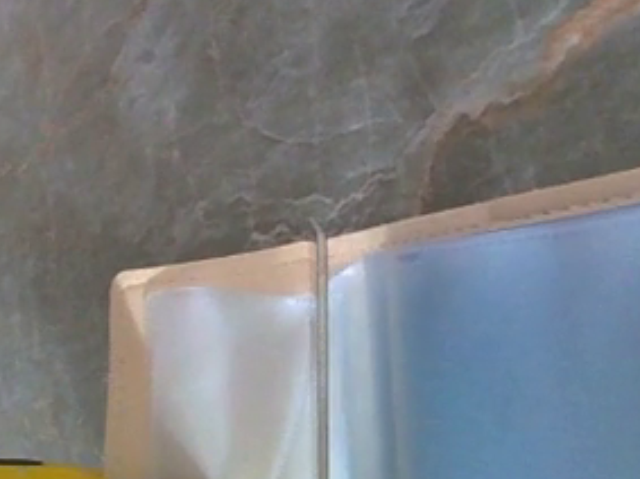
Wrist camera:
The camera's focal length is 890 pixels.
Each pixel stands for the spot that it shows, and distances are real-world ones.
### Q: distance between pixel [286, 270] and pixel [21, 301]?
About 15.1 centimeters.

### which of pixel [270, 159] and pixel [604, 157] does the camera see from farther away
It would be pixel [270, 159].

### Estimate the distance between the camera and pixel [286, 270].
It's 16.1 centimeters away.

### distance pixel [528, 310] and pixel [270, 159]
7.1 centimeters

